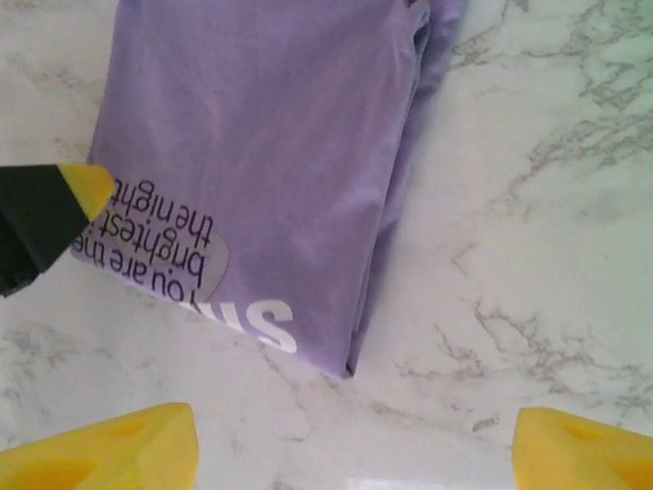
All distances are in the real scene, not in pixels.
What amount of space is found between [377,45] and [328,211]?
8.5 centimetres

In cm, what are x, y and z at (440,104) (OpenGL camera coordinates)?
(5.7, 7.0, -24.9)

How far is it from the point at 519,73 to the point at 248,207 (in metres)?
0.157

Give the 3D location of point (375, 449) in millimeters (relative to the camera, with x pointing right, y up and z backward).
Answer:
(29, -117, -291)

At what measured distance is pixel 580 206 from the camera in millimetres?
225

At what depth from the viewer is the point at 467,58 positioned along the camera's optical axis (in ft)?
0.789

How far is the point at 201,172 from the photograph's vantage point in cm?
30.4

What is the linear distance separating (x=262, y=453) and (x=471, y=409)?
14.3 centimetres

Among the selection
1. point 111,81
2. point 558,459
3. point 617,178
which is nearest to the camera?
point 558,459

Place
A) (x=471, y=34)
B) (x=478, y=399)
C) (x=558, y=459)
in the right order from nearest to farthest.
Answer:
1. (x=558, y=459)
2. (x=471, y=34)
3. (x=478, y=399)

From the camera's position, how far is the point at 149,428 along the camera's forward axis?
0.266 ft

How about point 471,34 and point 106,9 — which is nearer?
point 471,34

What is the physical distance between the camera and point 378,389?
0.285 metres

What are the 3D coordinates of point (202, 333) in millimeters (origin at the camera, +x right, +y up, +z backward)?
(-82, -59, -342)

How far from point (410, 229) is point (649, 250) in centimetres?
11.1

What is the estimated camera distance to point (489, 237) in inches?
9.70

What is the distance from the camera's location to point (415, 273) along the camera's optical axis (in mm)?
267

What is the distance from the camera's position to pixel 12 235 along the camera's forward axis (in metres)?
0.266

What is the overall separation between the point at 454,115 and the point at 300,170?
0.276 feet

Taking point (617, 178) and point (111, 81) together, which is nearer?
point (617, 178)

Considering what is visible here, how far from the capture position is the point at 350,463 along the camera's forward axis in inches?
11.81

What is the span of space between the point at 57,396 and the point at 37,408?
3.0 cm
